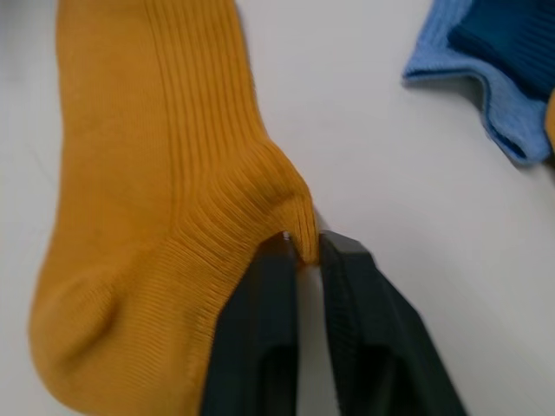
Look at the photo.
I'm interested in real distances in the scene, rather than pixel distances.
Now find how far pixel [101, 341] is from pixel [120, 108]. Roughly is fine. Write numbers in words. Eight centimetres
How far away from the viewer does pixel [101, 341] sit? Roughly is fine. Write numbers in words. Ten centimetres
For this image, determine the depth of pixel [120, 108]. Roughly is fine. Write numbers in words. Thirteen centimetres
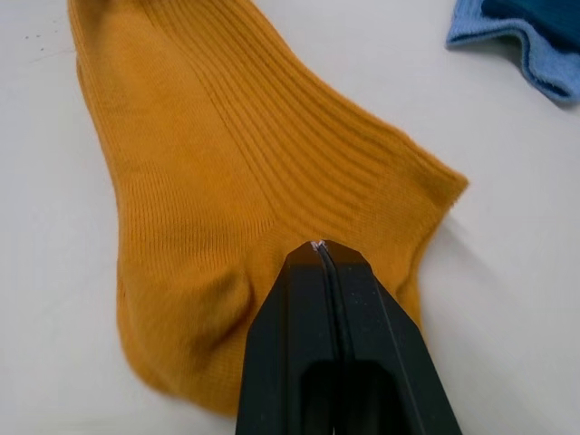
Now find how far pixel [526, 249] is from pixel [330, 256]. Roughly is fine. Write numbers in words. Seven centimetres
How far away from the viewer does pixel [526, 249] sit? Roughly is fine. Write numbers in words. Eleven centimetres
For this image, determine the depth of pixel [70, 145]. Roughly is fine. Write numbers in words. Twelve centimetres
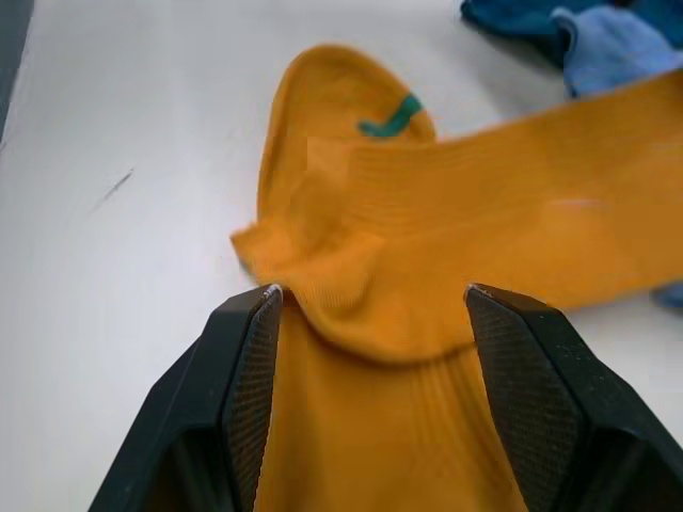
Now find how far pixel [531, 462] is from pixel [459, 178]. Roughly is fine. Write numbers in words. Twelve centimetres
How far away from the viewer does pixel [480, 201] sit? Roughly is fine. Write numbers in words. Sixteen centimetres
For this image, determine the depth of pixel [185, 65]. Roughly is fine. Write numbers in words. Nineteen centimetres
